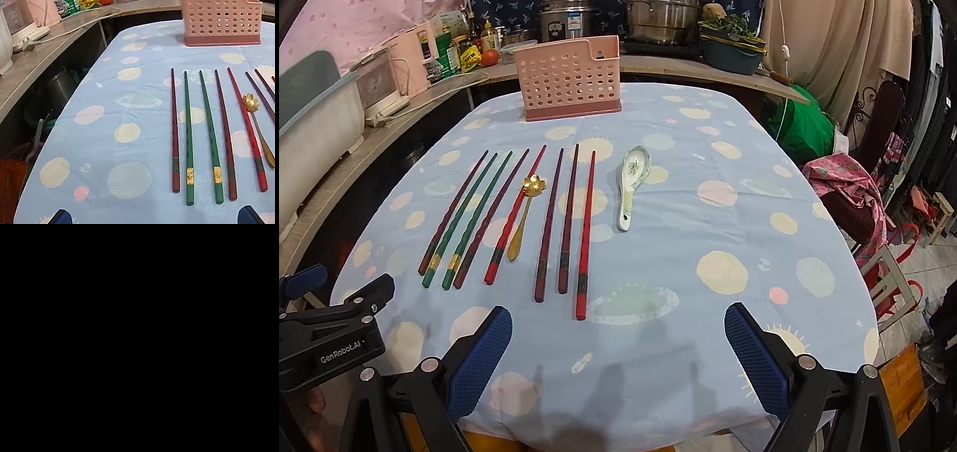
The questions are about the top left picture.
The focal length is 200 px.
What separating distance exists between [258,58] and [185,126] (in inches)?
9.79

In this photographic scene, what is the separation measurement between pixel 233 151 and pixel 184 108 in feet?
0.31

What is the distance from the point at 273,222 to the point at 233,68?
27.5 cm

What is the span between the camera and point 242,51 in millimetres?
382

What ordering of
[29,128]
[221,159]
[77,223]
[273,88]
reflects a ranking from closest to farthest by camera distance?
[77,223] < [221,159] < [273,88] < [29,128]

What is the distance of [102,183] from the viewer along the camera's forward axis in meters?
0.21

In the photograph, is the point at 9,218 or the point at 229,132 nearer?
the point at 229,132

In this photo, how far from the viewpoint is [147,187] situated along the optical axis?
0.20m

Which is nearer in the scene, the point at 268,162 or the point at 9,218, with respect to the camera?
the point at 268,162

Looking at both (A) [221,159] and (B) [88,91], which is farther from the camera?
(B) [88,91]

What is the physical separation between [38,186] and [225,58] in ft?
1.27

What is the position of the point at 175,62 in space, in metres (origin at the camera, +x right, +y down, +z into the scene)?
(0.072, -0.098, 0.387)

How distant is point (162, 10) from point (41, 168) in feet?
2.15

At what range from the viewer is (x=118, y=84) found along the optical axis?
0.36m

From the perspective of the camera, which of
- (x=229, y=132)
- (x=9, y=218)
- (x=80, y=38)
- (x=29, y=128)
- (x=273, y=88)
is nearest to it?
(x=229, y=132)

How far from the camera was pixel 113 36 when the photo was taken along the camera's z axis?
0.87 metres

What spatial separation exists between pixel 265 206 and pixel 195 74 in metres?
0.24

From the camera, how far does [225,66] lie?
0.35 meters

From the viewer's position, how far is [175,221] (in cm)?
16.3

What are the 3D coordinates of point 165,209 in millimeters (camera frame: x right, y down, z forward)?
(26, 92, 175)

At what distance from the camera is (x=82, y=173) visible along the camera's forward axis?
0.23m

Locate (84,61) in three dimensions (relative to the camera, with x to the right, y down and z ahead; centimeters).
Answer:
(-22.3, -21.5, 81.9)

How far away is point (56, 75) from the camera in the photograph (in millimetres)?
618
